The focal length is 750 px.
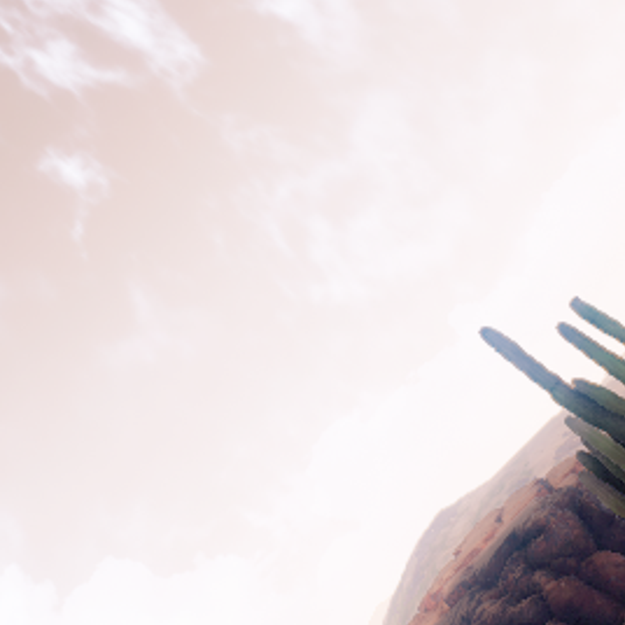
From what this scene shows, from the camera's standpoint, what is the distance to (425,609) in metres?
25.9

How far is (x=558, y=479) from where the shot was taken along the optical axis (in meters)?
24.7

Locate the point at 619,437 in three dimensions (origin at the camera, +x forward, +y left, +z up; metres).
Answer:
(9.76, -3.81, -1.39)

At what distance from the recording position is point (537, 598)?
64.6 ft

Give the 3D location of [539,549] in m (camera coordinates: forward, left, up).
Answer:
(20.48, -5.77, -5.59)

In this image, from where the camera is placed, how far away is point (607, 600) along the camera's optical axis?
735 inches

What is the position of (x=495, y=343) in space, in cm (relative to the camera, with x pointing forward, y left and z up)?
(1061, -255, -29)

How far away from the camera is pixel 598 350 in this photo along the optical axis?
9.69 metres

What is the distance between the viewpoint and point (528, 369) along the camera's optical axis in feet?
34.0

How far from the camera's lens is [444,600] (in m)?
24.5

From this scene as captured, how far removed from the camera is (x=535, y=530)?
2082 cm

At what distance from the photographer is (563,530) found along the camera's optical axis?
20044mm
